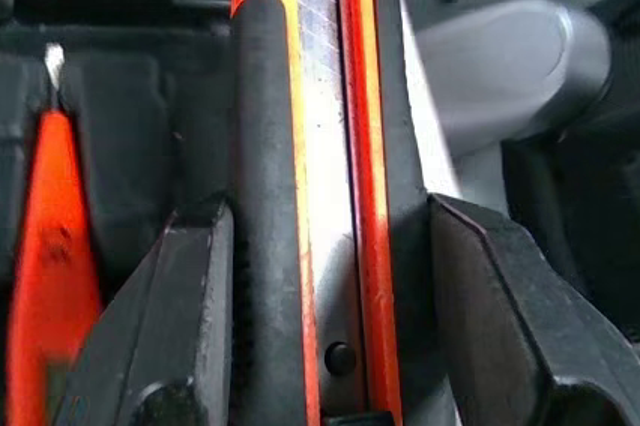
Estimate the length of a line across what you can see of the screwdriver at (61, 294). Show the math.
Physical span ≈ 1.6 cm
Endpoints: (16, 288), (99, 300)
Span in the image = √((99 − 16)² + (300 − 288)²) = 84 px
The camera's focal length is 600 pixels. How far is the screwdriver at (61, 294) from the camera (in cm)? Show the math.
Distance from the camera = focal length × physical span / span in the image = 600 × 1.6 / 84 = 11.4 cm
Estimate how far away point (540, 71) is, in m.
0.347
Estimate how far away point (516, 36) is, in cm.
35.9
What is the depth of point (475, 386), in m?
0.074
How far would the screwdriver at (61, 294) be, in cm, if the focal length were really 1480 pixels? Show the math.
Distance from the camera = focal length × physical span / span in the image = 1480 × 1.6 / 84 = 28.2 cm
